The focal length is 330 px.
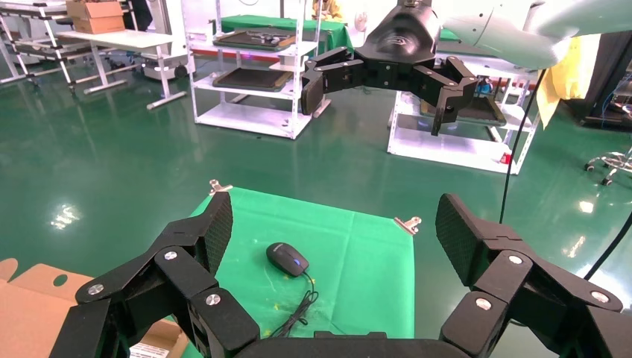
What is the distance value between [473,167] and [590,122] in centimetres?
170.5

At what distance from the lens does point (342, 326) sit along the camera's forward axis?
595 millimetres

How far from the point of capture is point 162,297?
3.98 inches

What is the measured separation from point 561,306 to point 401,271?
0.649 metres

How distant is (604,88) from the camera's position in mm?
2965

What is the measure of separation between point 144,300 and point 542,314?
0.120 m

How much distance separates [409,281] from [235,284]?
0.364 m

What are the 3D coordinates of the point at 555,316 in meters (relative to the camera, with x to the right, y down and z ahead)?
(0.070, 0.039, 0.094)

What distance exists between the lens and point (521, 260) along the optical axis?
0.102 meters

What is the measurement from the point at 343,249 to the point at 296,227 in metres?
0.132

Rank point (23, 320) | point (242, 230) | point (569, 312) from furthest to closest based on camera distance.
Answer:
point (242, 230) → point (23, 320) → point (569, 312)

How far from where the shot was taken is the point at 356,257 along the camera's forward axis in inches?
29.03

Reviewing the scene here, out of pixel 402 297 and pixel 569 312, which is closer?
pixel 569 312

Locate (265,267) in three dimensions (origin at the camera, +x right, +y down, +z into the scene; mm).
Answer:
(-109, 180, 693)

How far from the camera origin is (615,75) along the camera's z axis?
9.482 ft

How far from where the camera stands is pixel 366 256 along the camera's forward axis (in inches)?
29.22

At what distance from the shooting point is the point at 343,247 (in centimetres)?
75.8

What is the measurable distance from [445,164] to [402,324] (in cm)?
206.2

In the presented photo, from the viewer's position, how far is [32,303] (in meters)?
0.579

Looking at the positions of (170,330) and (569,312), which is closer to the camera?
(569,312)

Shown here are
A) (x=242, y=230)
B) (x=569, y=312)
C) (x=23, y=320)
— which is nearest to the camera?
(x=569, y=312)

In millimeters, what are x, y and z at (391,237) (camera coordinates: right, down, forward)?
(184, 134, 799)

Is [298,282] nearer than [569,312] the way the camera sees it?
No
